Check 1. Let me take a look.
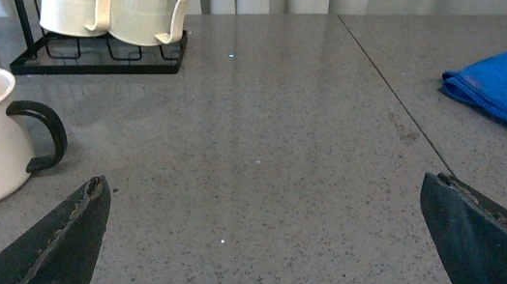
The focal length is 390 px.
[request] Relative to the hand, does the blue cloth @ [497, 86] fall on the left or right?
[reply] Right
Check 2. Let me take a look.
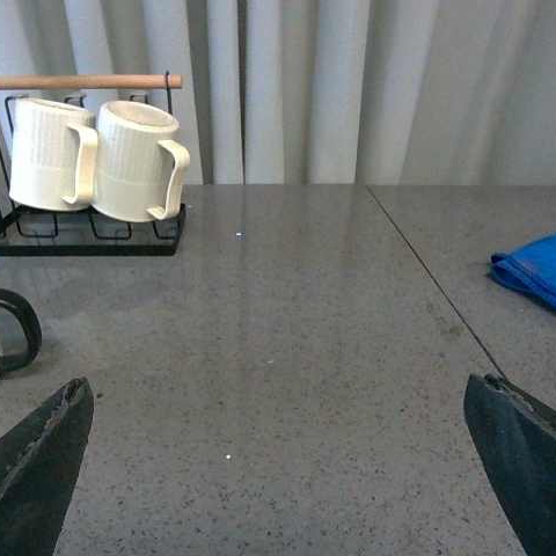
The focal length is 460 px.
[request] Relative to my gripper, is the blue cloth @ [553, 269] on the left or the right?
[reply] Right
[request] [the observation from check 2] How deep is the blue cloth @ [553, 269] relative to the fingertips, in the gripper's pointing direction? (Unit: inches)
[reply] 11.8 in
